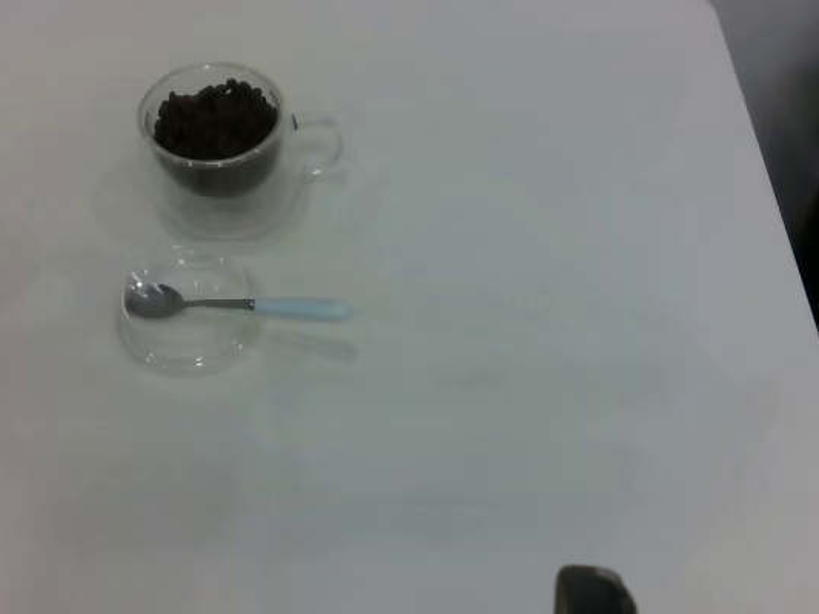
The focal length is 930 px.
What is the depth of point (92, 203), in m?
0.615
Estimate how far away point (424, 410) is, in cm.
53.4
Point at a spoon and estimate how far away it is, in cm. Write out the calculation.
Position in the image: (146, 300)
Endpoints: (125, 300), (344, 302)
Size in the image = sqrt((344 - 125)^2 + (302 - 300)^2) = 219 px
Real size: about 13.2 cm
Distance from the camera = focal length * real size / size in the image = 930 * 13.2 / 219 = 56.1 cm
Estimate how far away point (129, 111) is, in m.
0.661
